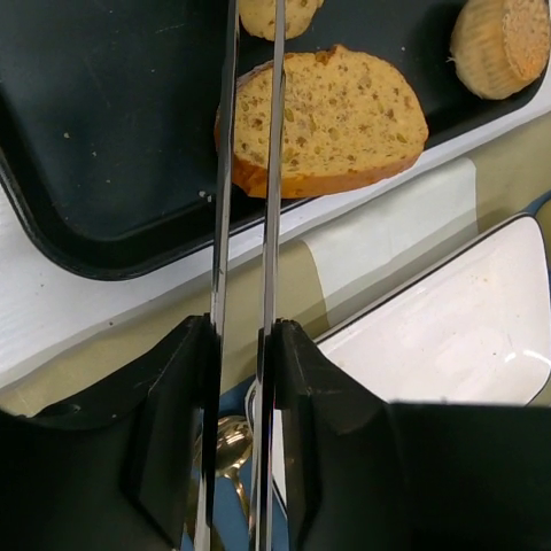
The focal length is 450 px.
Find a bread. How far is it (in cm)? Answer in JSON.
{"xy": [503, 37], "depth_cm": 25.6}
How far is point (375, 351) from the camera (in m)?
0.290
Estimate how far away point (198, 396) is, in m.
0.104
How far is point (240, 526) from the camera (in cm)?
27.5
